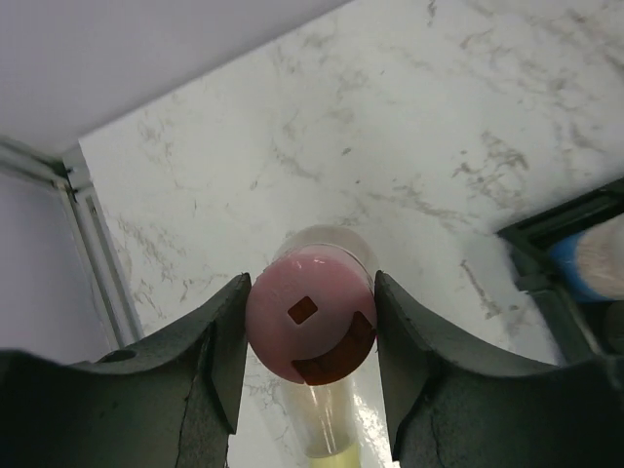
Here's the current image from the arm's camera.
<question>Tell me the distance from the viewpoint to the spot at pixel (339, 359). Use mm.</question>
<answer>131 millimeters</answer>
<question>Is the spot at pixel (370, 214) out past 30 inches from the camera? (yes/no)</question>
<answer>no</answer>
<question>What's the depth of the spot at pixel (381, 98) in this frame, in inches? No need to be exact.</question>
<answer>17 inches</answer>
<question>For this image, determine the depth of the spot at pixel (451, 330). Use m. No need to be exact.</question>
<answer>0.09 meters</answer>
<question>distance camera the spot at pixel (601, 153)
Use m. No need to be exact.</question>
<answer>0.39 meters</answer>
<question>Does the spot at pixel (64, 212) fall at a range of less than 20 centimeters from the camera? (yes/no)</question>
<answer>no</answer>
